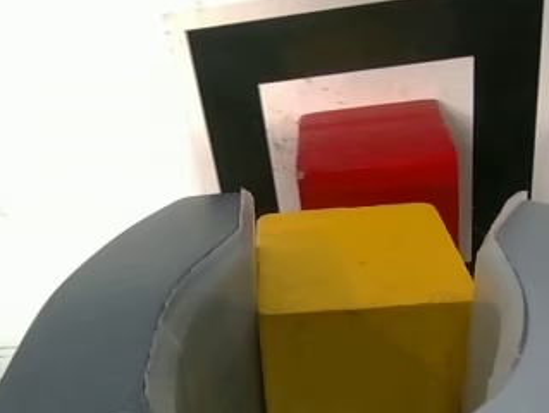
### What is the distance between the camera and the yellow cube at <362, 327>? Reply in plain English.
By my estimate, the yellow cube at <362, 327> is 115 millimetres from the camera.

### What is the distance between the camera and the red cube at <376, 154>? Reply in plain English.
By my estimate, the red cube at <376, 154> is 172 millimetres from the camera.

### What is the distance between the camera and the surface at <479, 33>? Reply in plain English.
By my estimate, the surface at <479, 33> is 190 millimetres from the camera.

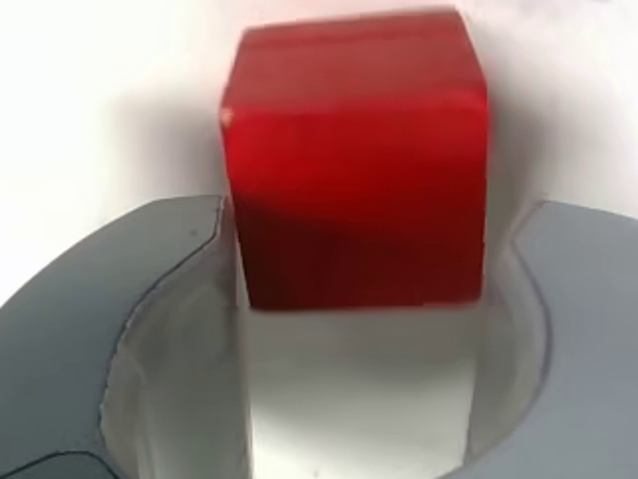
### What is the distance between the camera and the surface at <181, 130>? Reply in plain English.
By my estimate, the surface at <181, 130> is 163 millimetres from the camera.

### What is the distance between the camera and the small solid-red cube at <362, 175>? Reply in plain English.
By my estimate, the small solid-red cube at <362, 175> is 121 millimetres from the camera.

### What is the distance between the camera and the surface at <136, 104>? Reply in plain English.
By my estimate, the surface at <136, 104> is 161 millimetres from the camera.

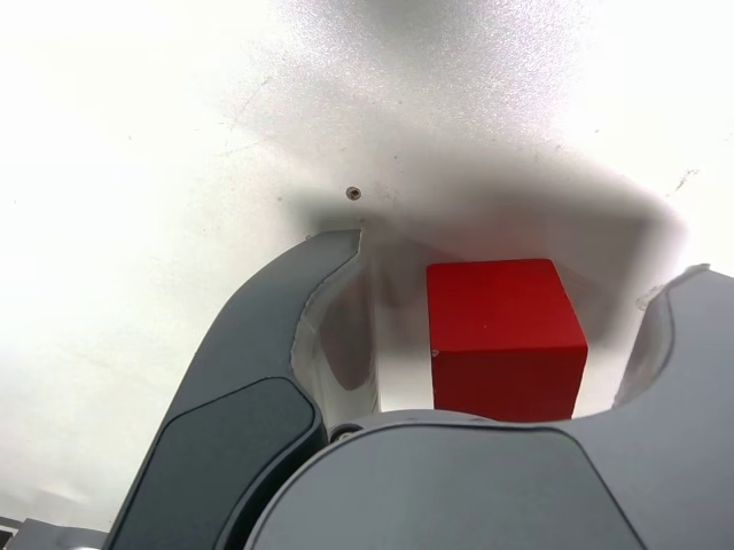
### What is the distance between the camera and the surface at <383, 485>? Reply in plain English.
By my estimate, the surface at <383, 485> is 57 millimetres from the camera.

### What is the distance between the camera and the red cube at <506, 338>? Reply in plain English.
By my estimate, the red cube at <506, 338> is 115 millimetres from the camera.

### What is the distance between the camera and the surface at <71, 118>? Reply in plain English.
By my estimate, the surface at <71, 118> is 129 millimetres from the camera.

